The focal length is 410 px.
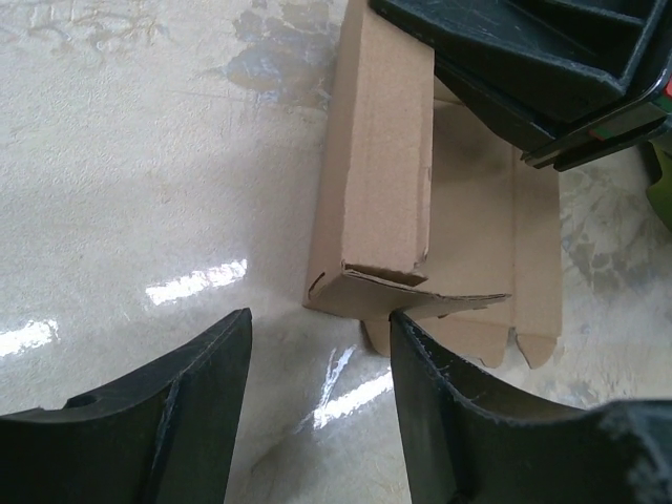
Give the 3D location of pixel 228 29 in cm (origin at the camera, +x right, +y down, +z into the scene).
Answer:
(-5.7, -11.1, 20.0)

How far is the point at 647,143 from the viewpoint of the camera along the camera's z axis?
1.084 feet

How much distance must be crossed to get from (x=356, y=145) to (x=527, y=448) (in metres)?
0.090

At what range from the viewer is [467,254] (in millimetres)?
221

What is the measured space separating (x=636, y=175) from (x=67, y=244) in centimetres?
37.2

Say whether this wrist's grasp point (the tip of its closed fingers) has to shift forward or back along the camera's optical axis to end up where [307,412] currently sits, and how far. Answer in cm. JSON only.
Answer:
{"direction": "forward", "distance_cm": 2.2}

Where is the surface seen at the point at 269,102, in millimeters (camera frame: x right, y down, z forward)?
(-36, -75, 200)

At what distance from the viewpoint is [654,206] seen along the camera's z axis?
309 millimetres

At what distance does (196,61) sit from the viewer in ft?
0.623

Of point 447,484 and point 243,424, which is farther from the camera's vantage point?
point 243,424

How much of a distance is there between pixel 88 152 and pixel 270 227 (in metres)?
0.078

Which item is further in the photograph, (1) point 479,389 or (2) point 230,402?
(2) point 230,402

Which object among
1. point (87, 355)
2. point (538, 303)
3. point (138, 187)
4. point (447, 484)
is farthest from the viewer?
point (538, 303)

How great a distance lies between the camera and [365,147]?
0.118 metres

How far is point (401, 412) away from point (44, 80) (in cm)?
18.5

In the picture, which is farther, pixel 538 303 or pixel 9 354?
pixel 538 303

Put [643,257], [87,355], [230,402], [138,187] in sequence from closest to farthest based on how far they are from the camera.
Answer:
[230,402], [87,355], [138,187], [643,257]

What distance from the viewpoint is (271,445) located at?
0.530 ft

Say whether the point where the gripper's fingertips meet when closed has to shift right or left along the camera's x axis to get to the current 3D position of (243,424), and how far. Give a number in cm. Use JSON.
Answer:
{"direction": "left", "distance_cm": 3.1}

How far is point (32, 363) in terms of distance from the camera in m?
0.138

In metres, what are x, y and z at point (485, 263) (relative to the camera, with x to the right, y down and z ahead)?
(0.078, 0.004, 0.223)

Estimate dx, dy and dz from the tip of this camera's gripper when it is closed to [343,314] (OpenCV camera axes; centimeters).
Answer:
(0.9, 0.1, 2.8)

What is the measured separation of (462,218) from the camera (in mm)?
224

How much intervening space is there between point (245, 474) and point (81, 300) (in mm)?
89

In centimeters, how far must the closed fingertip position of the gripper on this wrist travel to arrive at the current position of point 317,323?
3.4

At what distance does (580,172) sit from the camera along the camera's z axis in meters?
0.285

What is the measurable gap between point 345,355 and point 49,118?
0.507 feet
